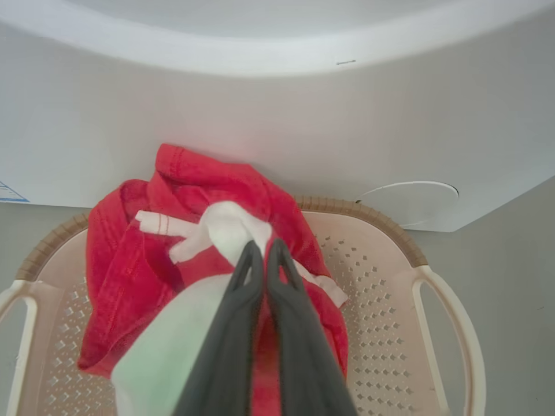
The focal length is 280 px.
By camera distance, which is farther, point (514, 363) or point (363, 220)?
point (514, 363)

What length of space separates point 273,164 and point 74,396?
0.246 metres

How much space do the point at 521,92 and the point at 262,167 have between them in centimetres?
17.7

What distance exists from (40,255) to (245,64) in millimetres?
199

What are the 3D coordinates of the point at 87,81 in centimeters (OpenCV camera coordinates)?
(-11.3, -7.5, 15.8)

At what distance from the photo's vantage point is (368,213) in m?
0.226

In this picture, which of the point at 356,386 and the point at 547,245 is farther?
the point at 547,245

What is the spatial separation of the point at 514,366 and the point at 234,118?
1.373 feet

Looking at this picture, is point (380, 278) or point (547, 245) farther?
point (547, 245)

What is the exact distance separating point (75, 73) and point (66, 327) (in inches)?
7.53

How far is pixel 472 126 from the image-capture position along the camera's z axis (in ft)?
0.638

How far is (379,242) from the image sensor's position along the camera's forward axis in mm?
223

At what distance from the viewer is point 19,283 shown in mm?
189

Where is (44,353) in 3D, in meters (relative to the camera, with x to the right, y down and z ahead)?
(-0.177, 0.111, 0.202)

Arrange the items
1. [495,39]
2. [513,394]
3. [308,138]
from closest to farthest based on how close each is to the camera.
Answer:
1. [495,39]
2. [308,138]
3. [513,394]

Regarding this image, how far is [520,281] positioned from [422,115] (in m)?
0.338

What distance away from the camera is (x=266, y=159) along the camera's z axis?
0.228 metres

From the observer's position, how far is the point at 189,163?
201mm

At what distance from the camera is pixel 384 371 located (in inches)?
8.51

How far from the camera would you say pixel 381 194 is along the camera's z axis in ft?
0.934

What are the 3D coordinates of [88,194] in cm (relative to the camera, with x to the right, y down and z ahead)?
(-19.6, -1.4, 28.3)

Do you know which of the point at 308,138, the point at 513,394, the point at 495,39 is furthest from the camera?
the point at 513,394

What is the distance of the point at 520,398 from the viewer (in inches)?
12.47
